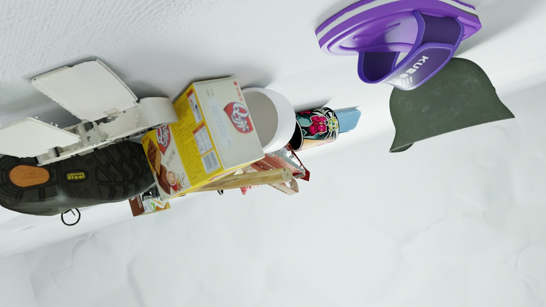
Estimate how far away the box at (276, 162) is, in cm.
77.9
